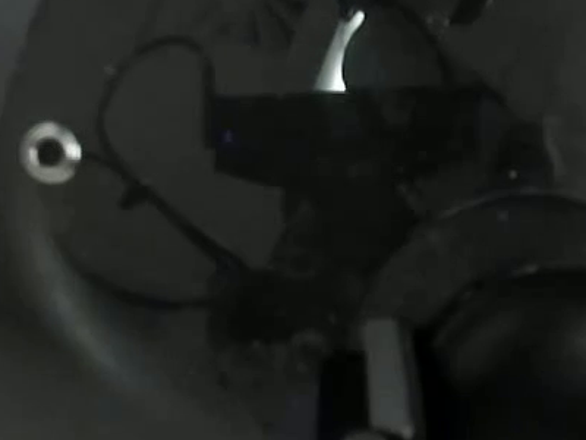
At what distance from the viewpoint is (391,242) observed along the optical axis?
20.5 centimetres

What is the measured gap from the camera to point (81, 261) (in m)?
0.204

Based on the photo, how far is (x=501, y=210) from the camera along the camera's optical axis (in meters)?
0.172

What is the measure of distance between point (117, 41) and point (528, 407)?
10.0 centimetres

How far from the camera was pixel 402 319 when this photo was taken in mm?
164

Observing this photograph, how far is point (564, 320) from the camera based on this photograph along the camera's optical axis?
0.150 metres

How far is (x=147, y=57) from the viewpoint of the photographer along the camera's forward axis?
19.9cm

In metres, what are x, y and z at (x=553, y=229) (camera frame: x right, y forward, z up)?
(0.040, 0.164, -0.001)

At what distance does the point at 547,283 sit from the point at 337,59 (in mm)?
68

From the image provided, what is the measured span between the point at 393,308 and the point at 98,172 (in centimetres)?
6.6

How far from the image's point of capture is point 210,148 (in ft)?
0.661

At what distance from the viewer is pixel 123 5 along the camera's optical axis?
19.8 centimetres

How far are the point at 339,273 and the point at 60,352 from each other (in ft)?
0.180

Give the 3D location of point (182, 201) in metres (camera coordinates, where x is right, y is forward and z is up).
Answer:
(-0.020, 0.203, 0.003)

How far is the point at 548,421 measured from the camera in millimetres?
150

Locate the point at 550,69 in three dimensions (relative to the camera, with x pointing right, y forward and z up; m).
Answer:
(0.049, 0.202, 0.028)
